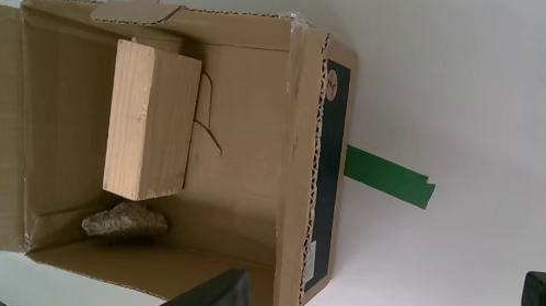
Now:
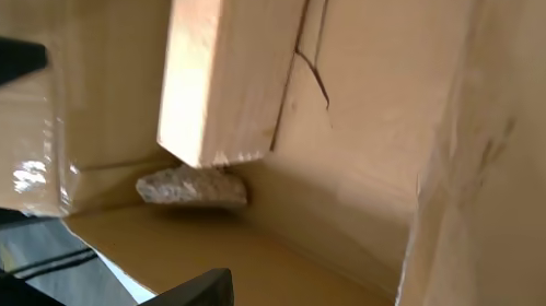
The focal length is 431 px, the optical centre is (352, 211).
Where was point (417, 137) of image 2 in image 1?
[280, 165]
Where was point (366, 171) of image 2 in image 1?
[251, 191]
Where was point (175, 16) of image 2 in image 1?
[115, 105]
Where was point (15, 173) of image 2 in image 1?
out of view
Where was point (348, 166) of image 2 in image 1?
[239, 190]
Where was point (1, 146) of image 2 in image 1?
out of view
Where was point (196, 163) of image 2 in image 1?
[135, 198]
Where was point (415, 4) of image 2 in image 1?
[267, 89]
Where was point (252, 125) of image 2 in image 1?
[169, 170]
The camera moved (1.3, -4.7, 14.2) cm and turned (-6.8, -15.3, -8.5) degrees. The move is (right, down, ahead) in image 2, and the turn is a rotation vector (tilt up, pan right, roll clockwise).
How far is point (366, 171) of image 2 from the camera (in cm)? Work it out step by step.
In image 1: (251, 191)
Lens distortion: small
With the camera's turn undone = (251, 191) rotated by (6.8, 15.3, 8.5) degrees = (375, 134)
Disparity in y = 134 − 171 = -37 px
Pixels from centre = 134 − 211 = -77 px
Depth = (focal length × move down − pixels from centre × move ahead) / disparity = (431 × (-4.7) − (-77) × 14.2) / (-37) = (-2025.7 − (-1093.4)) / (-37) = -932.3 / (-37) = 25.2 cm
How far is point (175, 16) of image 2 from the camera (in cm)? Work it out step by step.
In image 1: (115, 105)
Lens distortion: small
With the camera's turn undone = (115, 105) rotated by (6.8, 15.3, 8.5) degrees = (262, 38)
Disparity in x = 262 − 175 = 87 px
Pixels from centre = 262 − 352 = -90 px
Depth = (focal length × move right − pixels from centre × move ahead) / disparity = (431 × 1.3 − (-90) × 14.2) / 87 = (560.3 − (-1278)) / 87 = 1838.3 / 87 = 21.1 cm
